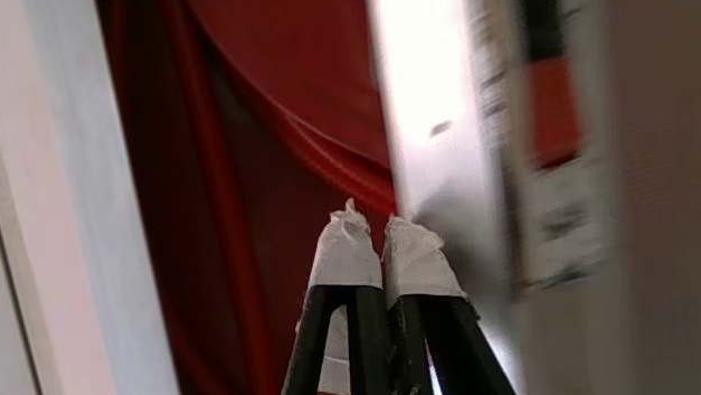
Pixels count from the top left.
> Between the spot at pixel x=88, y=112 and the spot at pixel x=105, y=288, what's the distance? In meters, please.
~0.098 meters
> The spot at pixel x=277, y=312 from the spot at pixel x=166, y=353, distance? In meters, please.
~0.142 meters
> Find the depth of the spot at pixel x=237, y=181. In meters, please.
~0.519 meters
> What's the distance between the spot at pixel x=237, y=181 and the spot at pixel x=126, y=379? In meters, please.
~0.170 meters
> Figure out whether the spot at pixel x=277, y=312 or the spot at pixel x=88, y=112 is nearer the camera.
the spot at pixel x=88, y=112
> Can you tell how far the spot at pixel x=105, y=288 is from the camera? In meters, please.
~0.402 meters
